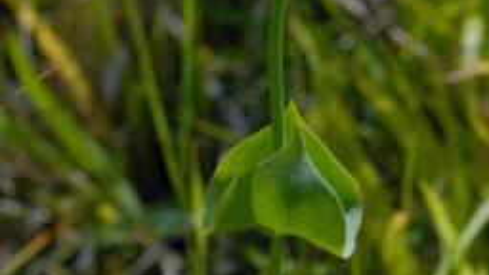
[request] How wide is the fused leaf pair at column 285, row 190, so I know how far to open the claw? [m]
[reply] 0.020m
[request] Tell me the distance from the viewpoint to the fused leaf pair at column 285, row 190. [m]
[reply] 0.210m
